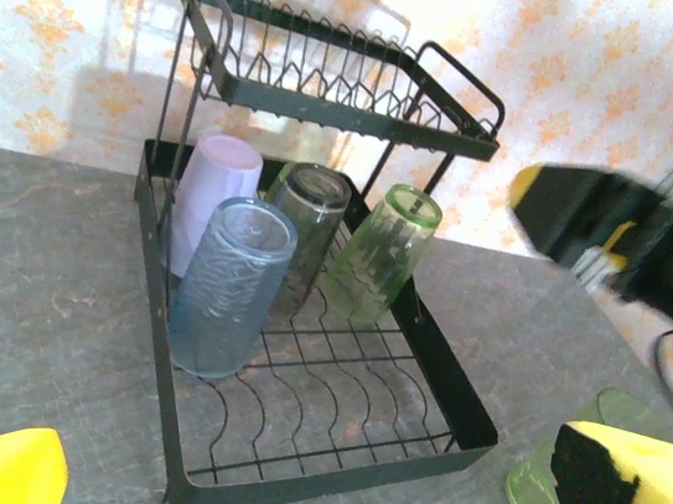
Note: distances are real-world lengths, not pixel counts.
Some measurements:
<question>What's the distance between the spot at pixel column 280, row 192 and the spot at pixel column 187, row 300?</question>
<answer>0.129 m</answer>
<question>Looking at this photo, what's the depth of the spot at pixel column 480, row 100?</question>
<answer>0.657 m</answer>
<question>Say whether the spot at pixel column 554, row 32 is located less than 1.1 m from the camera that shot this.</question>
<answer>yep</answer>
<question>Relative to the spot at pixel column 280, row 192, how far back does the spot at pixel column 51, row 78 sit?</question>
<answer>0.069 m</answer>
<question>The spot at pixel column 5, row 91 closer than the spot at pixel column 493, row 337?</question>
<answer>yep</answer>
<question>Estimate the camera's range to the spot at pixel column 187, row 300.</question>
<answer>0.376 m</answer>
